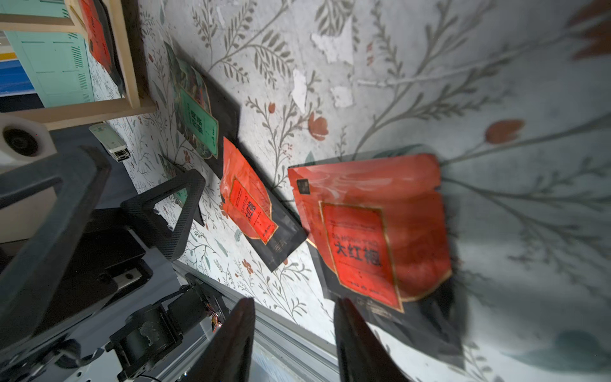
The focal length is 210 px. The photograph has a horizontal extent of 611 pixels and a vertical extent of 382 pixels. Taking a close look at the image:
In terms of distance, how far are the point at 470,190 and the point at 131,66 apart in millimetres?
276

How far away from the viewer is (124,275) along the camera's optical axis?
6.72 inches

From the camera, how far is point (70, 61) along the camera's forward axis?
0.399 meters

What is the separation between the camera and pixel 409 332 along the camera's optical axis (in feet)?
0.357

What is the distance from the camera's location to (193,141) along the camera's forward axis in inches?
8.07

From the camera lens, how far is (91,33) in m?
0.219

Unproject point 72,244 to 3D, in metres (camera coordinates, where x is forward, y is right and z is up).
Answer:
(0.096, -0.100, -0.024)

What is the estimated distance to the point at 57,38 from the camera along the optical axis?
1.141 ft

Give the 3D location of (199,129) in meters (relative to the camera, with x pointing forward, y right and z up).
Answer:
(0.179, -0.081, 0.045)

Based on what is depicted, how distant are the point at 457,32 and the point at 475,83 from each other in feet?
0.047

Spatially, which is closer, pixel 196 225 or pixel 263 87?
pixel 263 87

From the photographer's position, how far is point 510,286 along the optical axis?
0.074 meters

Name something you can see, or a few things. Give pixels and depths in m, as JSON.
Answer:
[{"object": "floral tabletop", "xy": [429, 83], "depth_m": 0.069}]

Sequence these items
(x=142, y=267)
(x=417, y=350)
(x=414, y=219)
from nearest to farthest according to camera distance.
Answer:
(x=414, y=219) < (x=417, y=350) < (x=142, y=267)

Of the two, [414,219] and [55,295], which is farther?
[55,295]

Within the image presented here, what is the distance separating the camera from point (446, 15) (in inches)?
2.39

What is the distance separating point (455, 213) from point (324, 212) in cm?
5.9

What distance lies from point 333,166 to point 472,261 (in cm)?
6.4
